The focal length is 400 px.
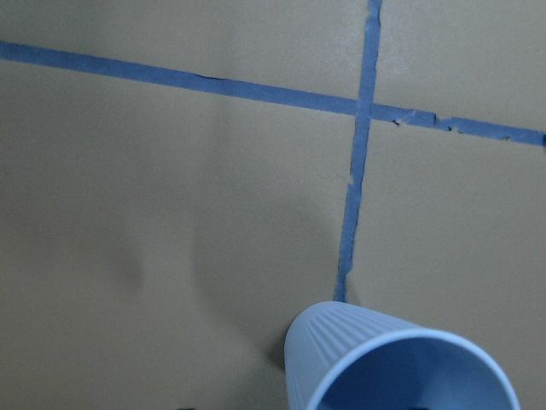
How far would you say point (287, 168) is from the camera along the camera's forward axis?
23.8 centimetres

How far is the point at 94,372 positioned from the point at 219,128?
15.5cm

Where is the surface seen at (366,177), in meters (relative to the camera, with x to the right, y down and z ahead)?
(0.057, -0.019, 0.244)

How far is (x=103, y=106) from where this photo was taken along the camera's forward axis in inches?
8.84

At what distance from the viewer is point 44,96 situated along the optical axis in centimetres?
22.0

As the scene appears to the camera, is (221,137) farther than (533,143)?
No

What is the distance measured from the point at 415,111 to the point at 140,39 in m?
0.17

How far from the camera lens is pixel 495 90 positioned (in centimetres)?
25.7

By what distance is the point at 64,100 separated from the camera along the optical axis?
22.2 centimetres

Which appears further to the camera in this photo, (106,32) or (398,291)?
(398,291)

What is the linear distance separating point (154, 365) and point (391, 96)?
21.3cm

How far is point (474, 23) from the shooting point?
0.837ft

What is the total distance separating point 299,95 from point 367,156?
0.184 feet

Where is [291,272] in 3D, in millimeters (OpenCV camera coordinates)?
(11, 39, 238)

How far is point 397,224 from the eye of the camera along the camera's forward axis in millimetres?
247

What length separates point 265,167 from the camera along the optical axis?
0.24 meters

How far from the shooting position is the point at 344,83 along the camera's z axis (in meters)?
0.24

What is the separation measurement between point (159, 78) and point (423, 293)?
0.20 metres

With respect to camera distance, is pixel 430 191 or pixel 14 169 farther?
pixel 430 191

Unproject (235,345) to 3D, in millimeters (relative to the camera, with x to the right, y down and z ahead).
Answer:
(-22, 81, 233)

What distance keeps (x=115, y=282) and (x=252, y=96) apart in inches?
5.22
